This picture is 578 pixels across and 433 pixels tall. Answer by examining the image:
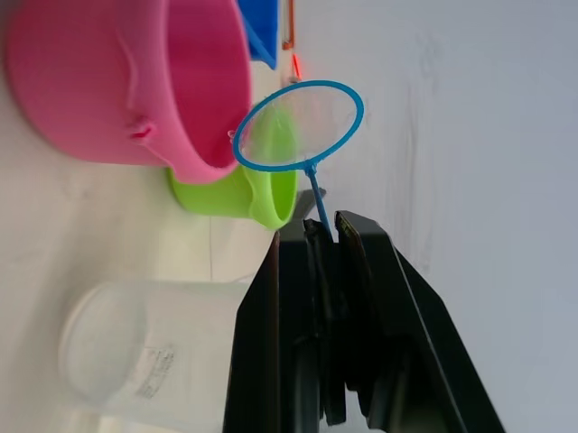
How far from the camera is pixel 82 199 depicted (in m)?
0.223

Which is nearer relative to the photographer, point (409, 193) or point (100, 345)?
point (100, 345)

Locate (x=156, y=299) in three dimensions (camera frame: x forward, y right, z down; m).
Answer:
(0.212, -0.079, 0.052)

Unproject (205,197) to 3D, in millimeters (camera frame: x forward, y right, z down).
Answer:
(299, -70, -14)

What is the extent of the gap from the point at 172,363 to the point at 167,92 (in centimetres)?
13.5

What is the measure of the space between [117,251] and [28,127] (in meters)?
0.104

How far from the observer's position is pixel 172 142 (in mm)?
155

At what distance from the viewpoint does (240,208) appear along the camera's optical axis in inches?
11.58

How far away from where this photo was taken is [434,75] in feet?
2.326

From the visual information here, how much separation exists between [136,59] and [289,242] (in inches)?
4.30

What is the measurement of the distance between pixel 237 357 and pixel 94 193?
0.704ft

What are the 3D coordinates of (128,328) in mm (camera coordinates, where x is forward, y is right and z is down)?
(202, -92, 67)

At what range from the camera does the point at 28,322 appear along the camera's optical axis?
0.190 meters

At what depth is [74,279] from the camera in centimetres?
21.9

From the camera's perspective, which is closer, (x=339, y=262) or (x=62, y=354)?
(x=339, y=262)

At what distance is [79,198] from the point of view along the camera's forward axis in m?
0.220

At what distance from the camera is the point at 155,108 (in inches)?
5.64

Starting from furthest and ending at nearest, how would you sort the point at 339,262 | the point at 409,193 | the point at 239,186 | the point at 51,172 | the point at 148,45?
1. the point at 409,193
2. the point at 239,186
3. the point at 51,172
4. the point at 148,45
5. the point at 339,262

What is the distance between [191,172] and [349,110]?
90 mm

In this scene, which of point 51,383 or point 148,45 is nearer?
point 148,45

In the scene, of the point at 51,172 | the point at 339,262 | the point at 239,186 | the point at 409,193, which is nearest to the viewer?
the point at 339,262

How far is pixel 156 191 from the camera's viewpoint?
11.82 inches

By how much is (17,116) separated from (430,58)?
0.729 metres
